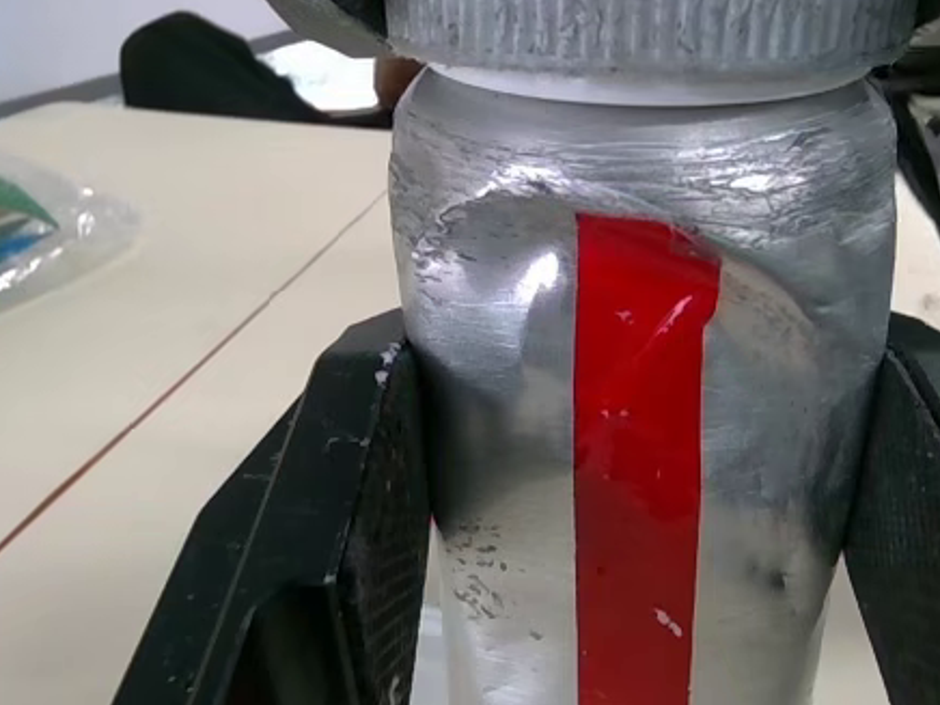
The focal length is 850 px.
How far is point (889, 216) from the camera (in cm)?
7.5
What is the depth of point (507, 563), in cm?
8.3
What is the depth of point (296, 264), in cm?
46.7
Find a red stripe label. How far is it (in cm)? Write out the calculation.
Position in the image: (647, 287)
Opposite edges: (575, 494), (700, 498)
Span in the image = √((700 - 575)² + (498 - 494)²) = 125 px
Physical span ≈ 1.1 cm
Distance = focal length · physical span / span in the image = 850 · 1.1 / 125 = 7.5 cm
